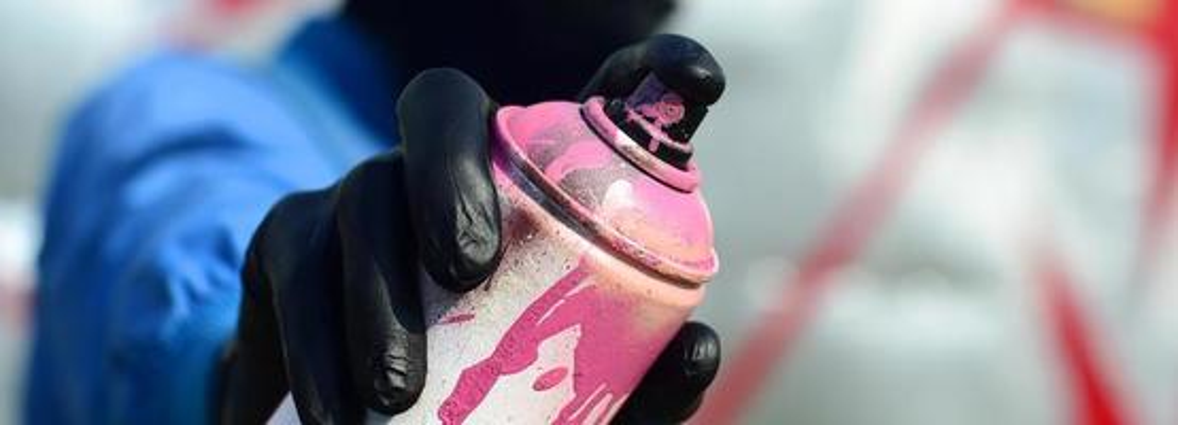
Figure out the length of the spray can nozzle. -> Estimated 2.1 centimeters.
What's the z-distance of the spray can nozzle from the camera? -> Approximately 71.2 centimeters.
